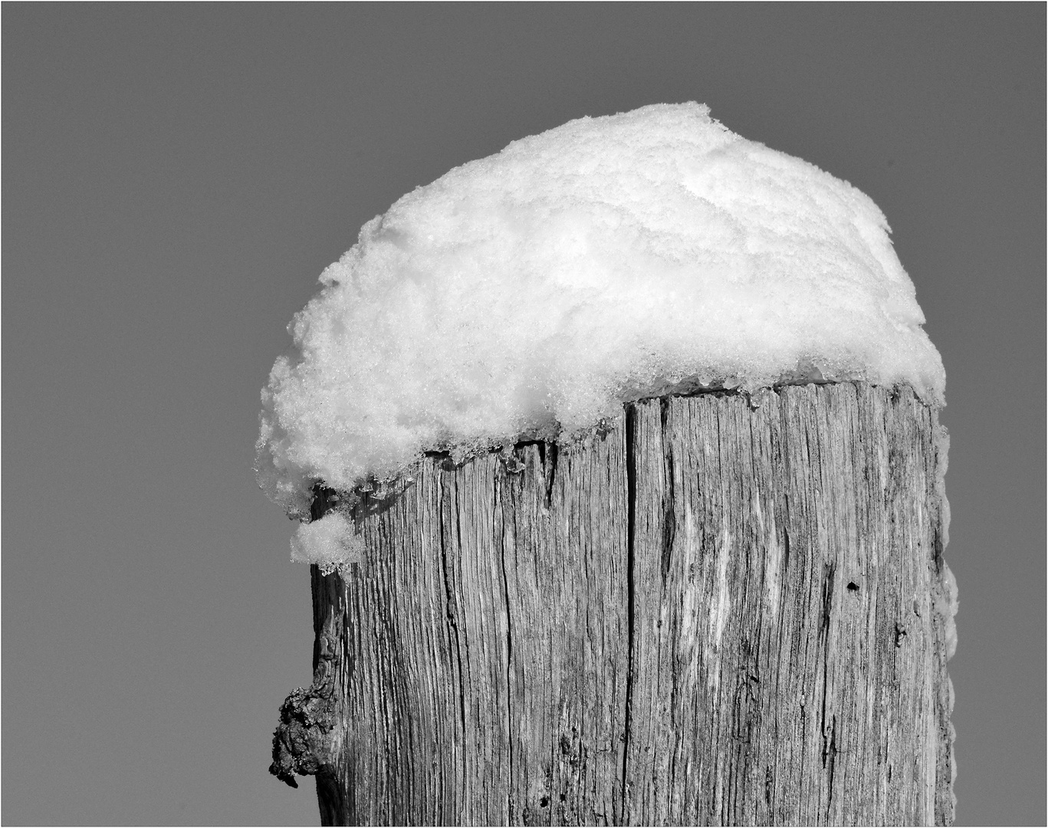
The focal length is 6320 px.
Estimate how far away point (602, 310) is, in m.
1.60
